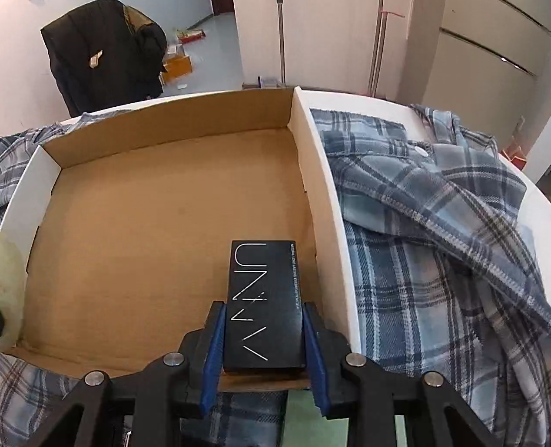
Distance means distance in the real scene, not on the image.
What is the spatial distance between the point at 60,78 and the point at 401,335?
1.62 meters

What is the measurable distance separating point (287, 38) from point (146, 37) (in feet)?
2.40

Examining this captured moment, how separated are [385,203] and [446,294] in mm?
69

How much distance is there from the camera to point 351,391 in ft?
0.22

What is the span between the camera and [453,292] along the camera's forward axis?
13.6cm

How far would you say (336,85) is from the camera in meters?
1.41

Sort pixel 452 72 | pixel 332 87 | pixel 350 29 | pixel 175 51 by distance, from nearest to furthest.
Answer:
1. pixel 452 72
2. pixel 350 29
3. pixel 332 87
4. pixel 175 51

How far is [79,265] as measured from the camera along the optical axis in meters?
0.15

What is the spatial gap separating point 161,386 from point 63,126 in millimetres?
358

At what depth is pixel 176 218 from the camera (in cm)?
16.9

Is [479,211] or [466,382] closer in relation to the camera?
[466,382]

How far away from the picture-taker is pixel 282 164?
19.0cm

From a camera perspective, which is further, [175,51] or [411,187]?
[175,51]

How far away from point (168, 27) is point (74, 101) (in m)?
1.98

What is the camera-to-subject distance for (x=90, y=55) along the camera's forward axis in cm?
88.6

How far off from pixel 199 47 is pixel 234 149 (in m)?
2.78

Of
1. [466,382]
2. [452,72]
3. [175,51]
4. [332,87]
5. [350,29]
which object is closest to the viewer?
[466,382]

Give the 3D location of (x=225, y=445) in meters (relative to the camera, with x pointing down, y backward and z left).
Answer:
(0.112, -0.099, 0.024)

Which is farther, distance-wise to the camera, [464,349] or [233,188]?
[233,188]

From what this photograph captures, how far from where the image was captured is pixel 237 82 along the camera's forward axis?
167.5cm

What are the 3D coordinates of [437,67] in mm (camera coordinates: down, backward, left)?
(-622, -770, -639)

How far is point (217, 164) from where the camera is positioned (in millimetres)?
192

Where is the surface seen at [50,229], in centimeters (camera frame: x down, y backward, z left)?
(0.1, -16.8, 19.1)
